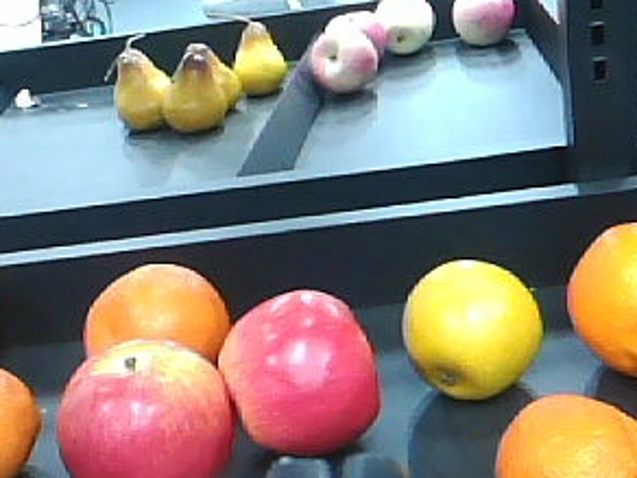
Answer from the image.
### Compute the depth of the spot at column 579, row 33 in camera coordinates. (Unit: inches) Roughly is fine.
~30 in

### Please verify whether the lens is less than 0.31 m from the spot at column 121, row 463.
no

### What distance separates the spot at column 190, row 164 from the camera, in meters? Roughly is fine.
~1.15 m

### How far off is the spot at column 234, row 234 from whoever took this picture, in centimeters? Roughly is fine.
~82 cm

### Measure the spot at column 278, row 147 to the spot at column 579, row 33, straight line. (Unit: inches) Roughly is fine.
~17 in

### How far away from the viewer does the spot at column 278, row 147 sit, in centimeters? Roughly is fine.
~114 cm

